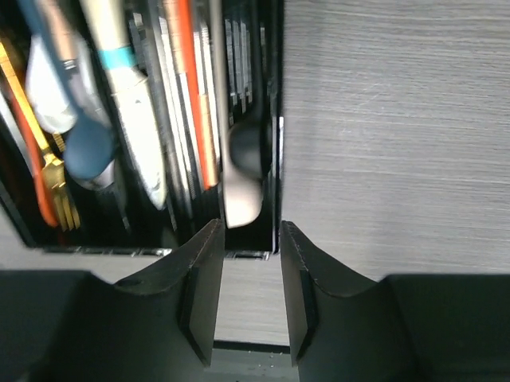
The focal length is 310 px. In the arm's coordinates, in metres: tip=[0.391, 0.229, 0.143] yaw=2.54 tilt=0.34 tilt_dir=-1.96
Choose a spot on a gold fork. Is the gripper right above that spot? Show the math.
Gold fork: at (68, 216)
Spot straight below the gripper: (260, 162)
Error right in the image ≈ -0.167 m
Error up in the image ≈ -0.066 m
Image right, in the arm's axes = (cos(yaw), sin(yaw)) = (cos(2.54), sin(2.54)) = (-0.824, 0.566)
Image up, in the arm's axes = (-sin(yaw), cos(yaw)) = (-0.566, -0.824)
Move = error right × image right + error up × image up = -0.167 × (-0.824, 0.566) + (-0.066) × (-0.566, -0.824) = (0.175, -0.040) m
New position = tip + move = (0.391, 0.229) + (0.175, -0.040) = (0.566, 0.189) m
Length of the move = √(0.175² + (-0.040)²) = 0.180 m
Lined up (within 0.02 m)? 0.180 ≥ 0.02, so no
